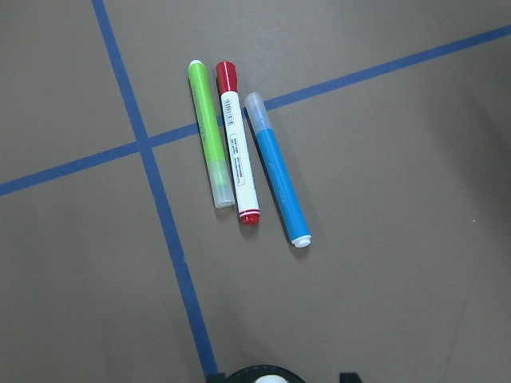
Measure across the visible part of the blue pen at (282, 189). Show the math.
True size ≈ 13.4 cm
Endpoints: (249, 95), (303, 247)
Size in pixels = √((303 - 249)² + (247 - 95)²) = 161 px
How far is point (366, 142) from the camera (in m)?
0.31
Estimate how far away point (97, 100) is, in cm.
31.9
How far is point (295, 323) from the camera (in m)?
0.26
